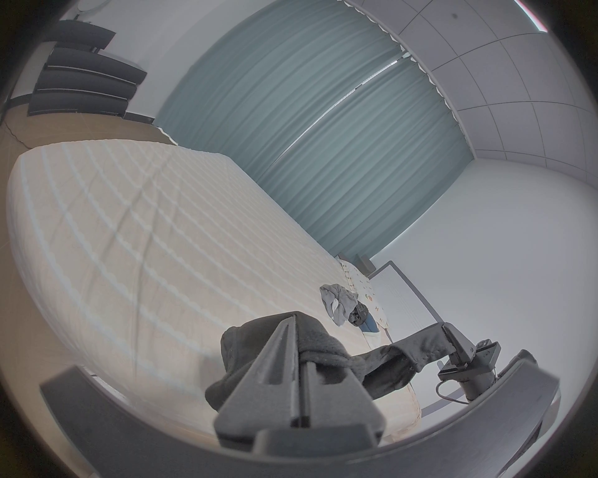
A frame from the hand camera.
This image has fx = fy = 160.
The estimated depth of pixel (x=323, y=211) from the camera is 178.4 centimeters.
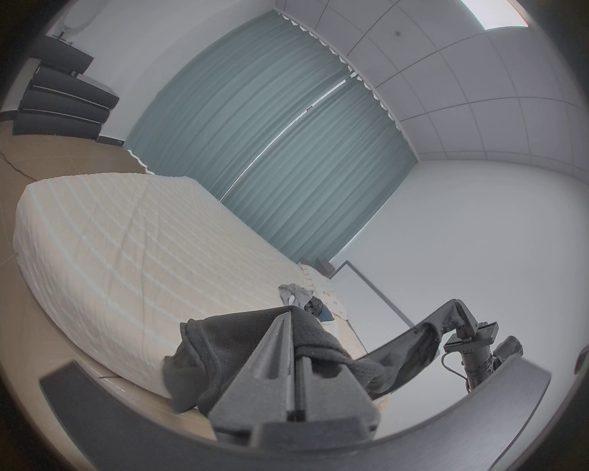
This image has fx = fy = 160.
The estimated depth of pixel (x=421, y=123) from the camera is 146.3 centimeters.
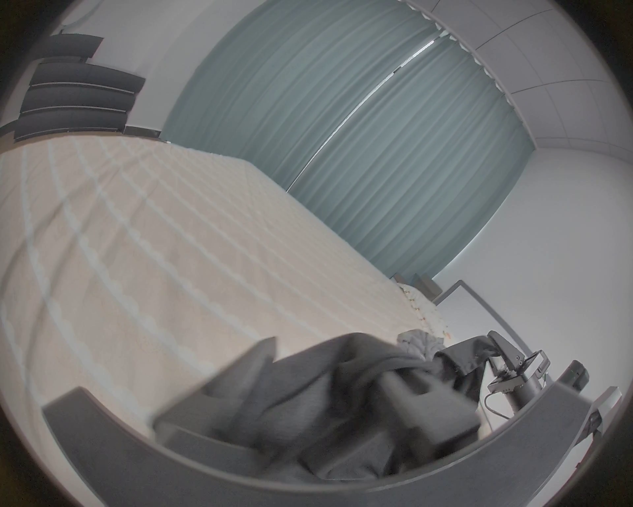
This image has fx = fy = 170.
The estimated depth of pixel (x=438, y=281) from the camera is 150.2 centimeters.
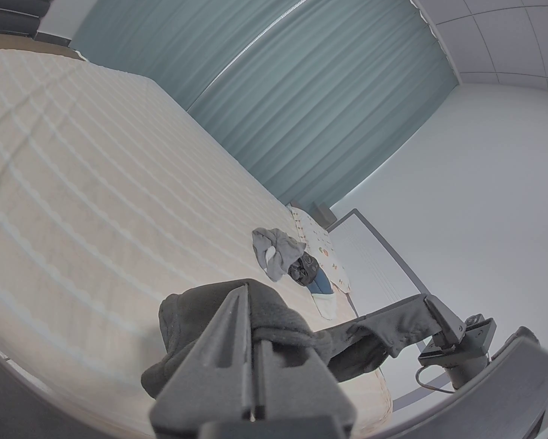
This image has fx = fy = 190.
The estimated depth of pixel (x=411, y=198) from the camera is 138.3 centimeters.
